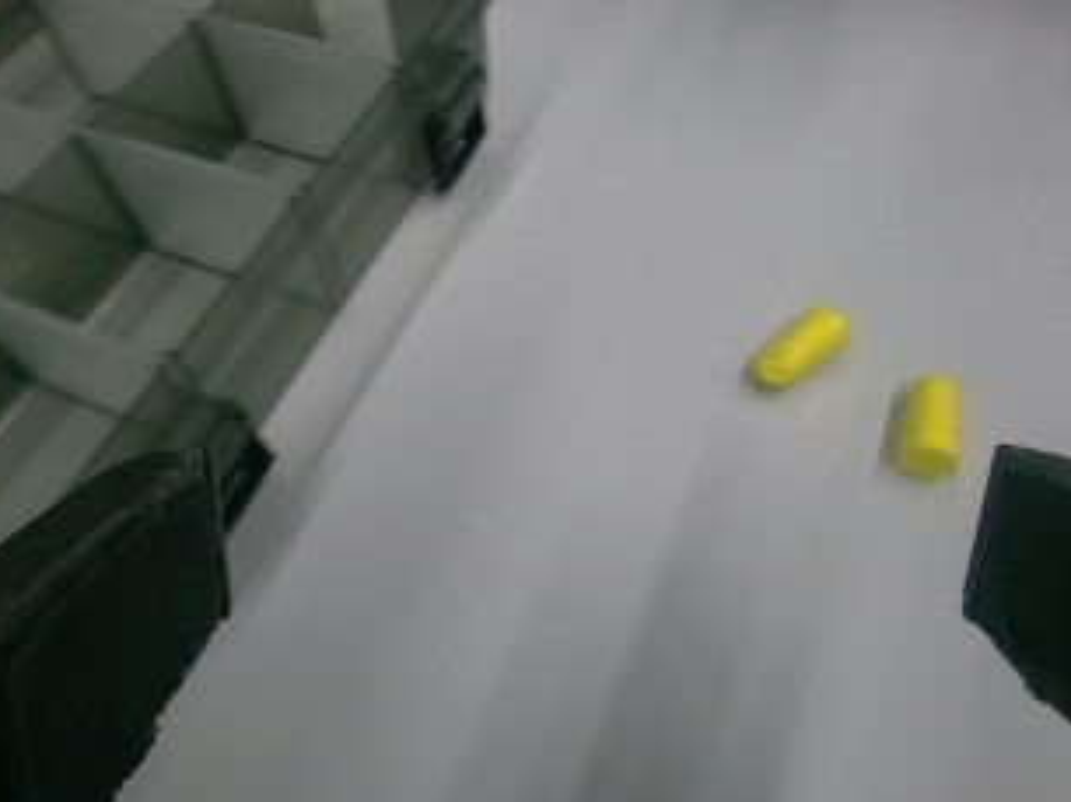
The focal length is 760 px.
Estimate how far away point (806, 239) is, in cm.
21.6
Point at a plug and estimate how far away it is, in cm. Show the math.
Location: (799, 348)
Edge pixels: (757, 383), (842, 315)
Size in the image = sqrt((842 - 757)**2 + (383 - 315)**2) = 109 px
Actual size ~ 2.7 cm
Distance = focal length * actual size / size in the image = 760 * 2.7 / 109 = 18.8 cm
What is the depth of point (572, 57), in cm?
25.7
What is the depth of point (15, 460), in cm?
18.2
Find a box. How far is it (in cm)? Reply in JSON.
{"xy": [50, 264], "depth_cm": 18.6}
